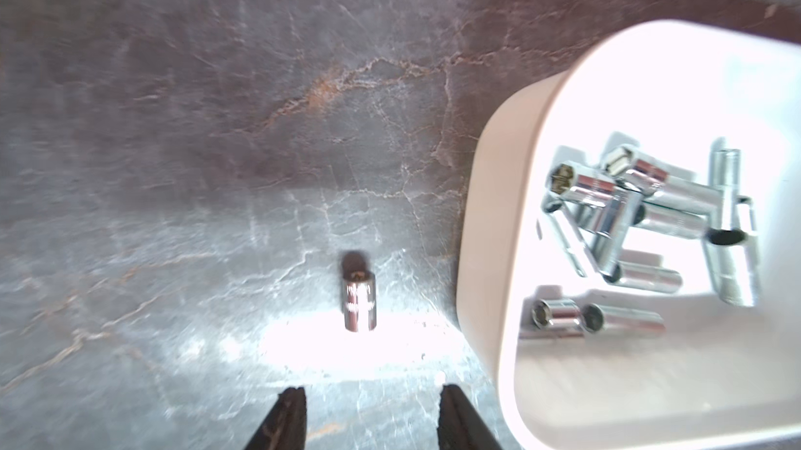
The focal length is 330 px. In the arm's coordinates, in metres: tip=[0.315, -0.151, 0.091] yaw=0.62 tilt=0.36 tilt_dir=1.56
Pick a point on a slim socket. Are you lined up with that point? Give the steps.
Slim socket: at (580, 185)
Spot straight below the gripper: (339, 295)
Gap right in the image: about 0.128 m
Gap up in the image: about 0.050 m
Image right, in the arm's axes = (cos(yaw), sin(yaw)) = (cos(0.62), sin(0.62)) = (0.814, 0.581)
Image up, in the arm's axes = (-sin(yaw), cos(yaw)) = (-0.581, 0.814)
Move = gap right * image right + gap up * image up = 0.128 * (0.814, 0.581) + 0.050 * (-0.581, 0.814) = (0.075, 0.115) m
Target = tip + move = (0.315, -0.151) + (0.075, 0.115) = (0.390, -0.036) m
Length of the move = sqrt(0.075^2 + 0.115^2) = 0.137 m
Lined up (within 0.02 m)? 0.137 >= 0.02, so no
